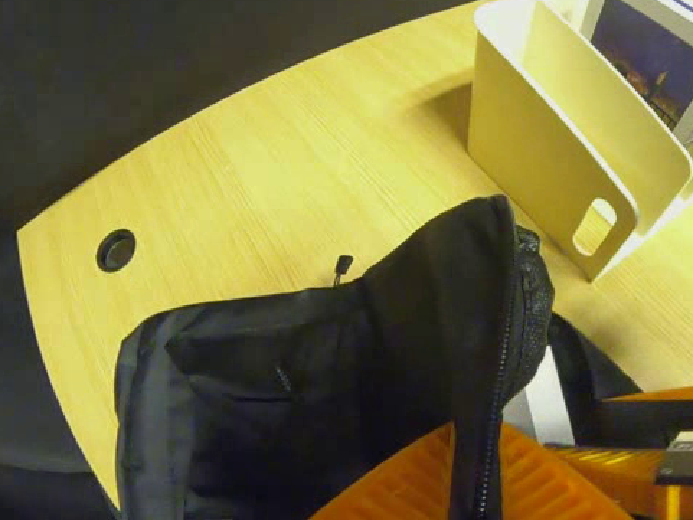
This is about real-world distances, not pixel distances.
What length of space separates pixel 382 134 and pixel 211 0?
26.6cm

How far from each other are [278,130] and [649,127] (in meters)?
0.41

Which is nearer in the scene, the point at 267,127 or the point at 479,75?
the point at 479,75

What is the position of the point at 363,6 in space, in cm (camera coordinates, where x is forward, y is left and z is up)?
(52.1, 0.0, 37.2)

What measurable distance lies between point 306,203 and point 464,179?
0.558ft

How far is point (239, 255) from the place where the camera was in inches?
18.23

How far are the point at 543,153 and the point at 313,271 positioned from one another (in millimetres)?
244

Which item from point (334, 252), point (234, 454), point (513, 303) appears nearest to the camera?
point (513, 303)

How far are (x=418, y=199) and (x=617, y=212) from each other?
0.686ft

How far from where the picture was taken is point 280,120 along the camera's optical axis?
542 mm

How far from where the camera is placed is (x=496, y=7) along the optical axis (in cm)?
33.9

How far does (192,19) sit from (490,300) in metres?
0.46

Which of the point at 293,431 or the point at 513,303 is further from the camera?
the point at 293,431

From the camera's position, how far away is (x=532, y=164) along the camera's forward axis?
378 millimetres

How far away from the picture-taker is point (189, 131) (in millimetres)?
554

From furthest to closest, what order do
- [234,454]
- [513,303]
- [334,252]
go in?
[334,252], [234,454], [513,303]

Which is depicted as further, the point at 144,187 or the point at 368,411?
the point at 144,187

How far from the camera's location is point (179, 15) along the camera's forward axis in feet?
1.30

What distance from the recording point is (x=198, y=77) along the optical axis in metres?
0.50

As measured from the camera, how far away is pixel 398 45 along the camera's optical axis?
0.58 meters

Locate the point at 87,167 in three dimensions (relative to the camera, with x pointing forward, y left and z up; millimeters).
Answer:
(524, 348, 129)

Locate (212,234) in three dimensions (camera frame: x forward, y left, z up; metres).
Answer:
(0.481, 0.145, 0.030)

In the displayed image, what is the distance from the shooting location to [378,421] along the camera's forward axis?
0.31 metres
